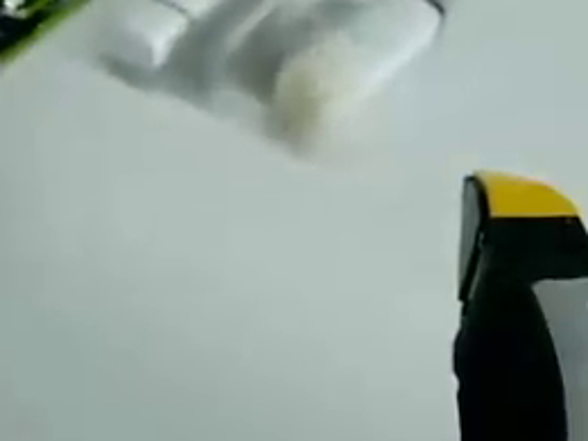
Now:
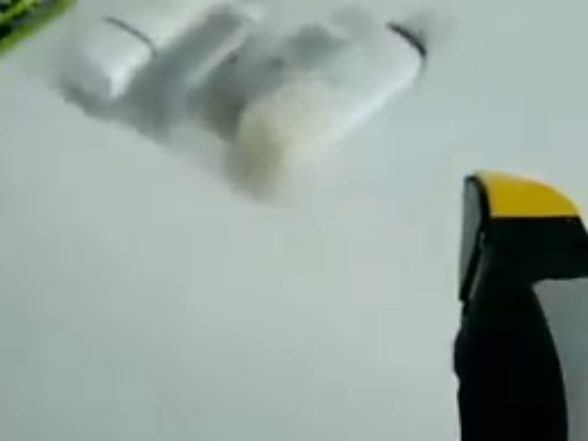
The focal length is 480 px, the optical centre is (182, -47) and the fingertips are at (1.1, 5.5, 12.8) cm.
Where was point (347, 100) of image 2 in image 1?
[371, 57]
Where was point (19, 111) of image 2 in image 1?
[61, 89]
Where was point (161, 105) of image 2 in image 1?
[202, 70]
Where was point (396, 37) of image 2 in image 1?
out of view
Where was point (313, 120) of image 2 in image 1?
[343, 77]
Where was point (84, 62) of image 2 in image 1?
[125, 34]
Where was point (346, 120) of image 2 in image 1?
[373, 76]
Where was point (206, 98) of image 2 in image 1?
[244, 61]
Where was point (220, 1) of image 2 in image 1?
out of view
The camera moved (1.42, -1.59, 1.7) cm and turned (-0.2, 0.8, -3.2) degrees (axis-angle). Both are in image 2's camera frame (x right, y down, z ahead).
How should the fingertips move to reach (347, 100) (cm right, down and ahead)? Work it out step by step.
Match in image 1: (371, 57)
Lens distortion: too large to triangulate
Depth by eye ~ 23.5 cm
Right of the camera ~ 8.7 cm
Down from the camera ~ 7.8 cm
From the fingertips = (right, down, depth) - fingertips = (8.7, 7.8, 23.5) - (1.1, 5.5, 12.8) = (7.6, 2.3, 10.7) cm
Between the fingers? no
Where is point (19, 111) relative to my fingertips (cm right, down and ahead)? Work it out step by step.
Match in image 1: (61, 89)
Lens distortion: too large to triangulate
Depth by eye ~ 24.8 cm
Right of the camera ~ -9.1 cm
Down from the camera ~ 8.9 cm
From the fingertips = (right, down, depth) - fingertips = (-9.1, 8.9, 24.8) - (1.1, 5.5, 12.8) = (-10.2, 3.4, 12.0) cm
Between the fingers? no
